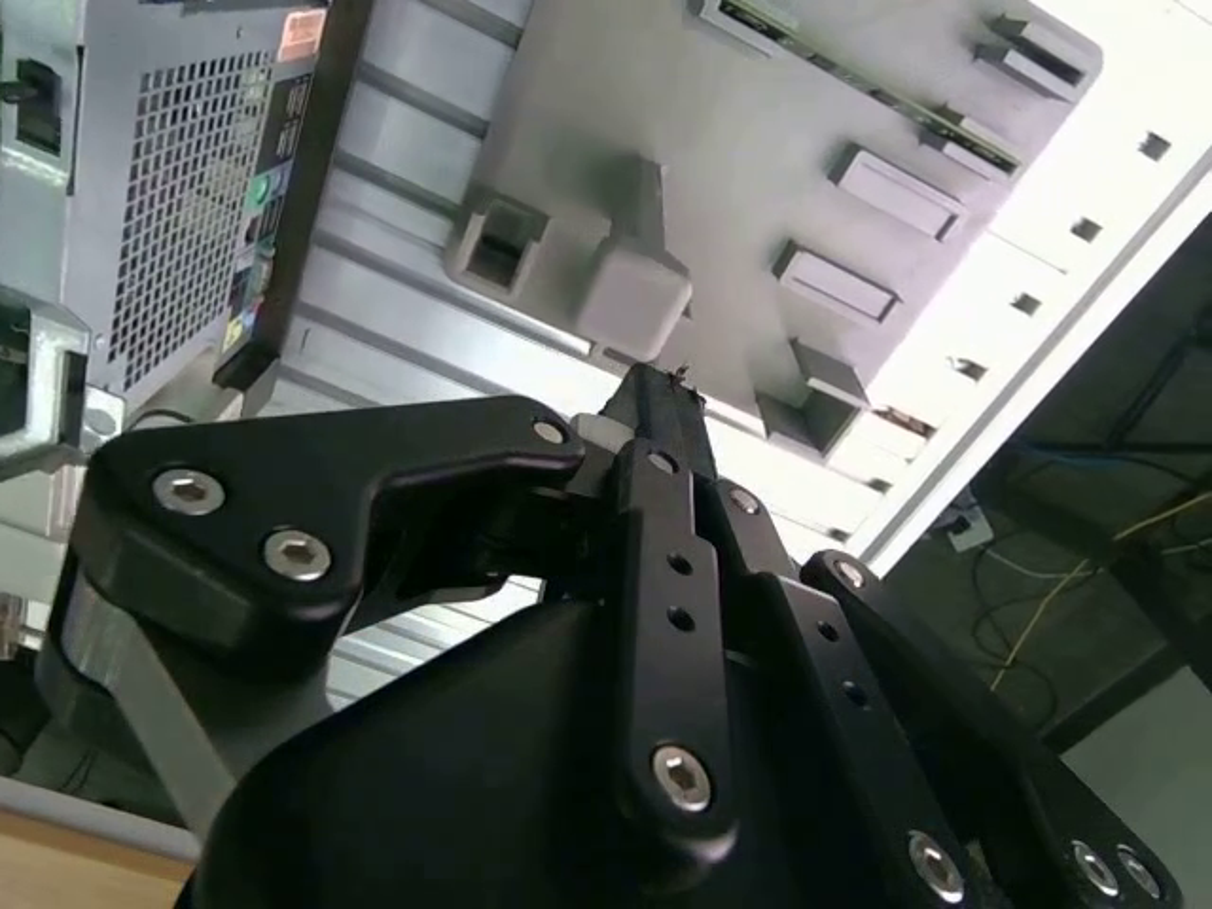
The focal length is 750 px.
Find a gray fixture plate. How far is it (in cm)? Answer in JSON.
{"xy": [616, 76], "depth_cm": 30.8}
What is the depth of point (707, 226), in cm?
33.8
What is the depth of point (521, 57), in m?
0.307
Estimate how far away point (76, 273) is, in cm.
19.6
